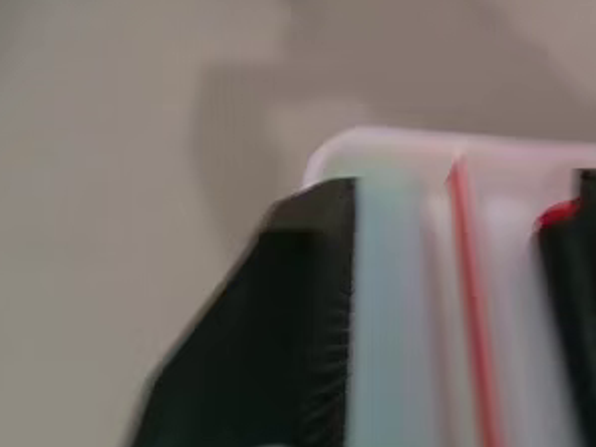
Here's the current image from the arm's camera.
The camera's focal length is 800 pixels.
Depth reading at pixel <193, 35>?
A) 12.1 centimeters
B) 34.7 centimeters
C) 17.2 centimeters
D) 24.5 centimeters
D
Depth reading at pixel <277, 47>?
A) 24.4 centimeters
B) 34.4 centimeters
A
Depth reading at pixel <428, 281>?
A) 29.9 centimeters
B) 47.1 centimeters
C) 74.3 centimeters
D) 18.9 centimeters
D
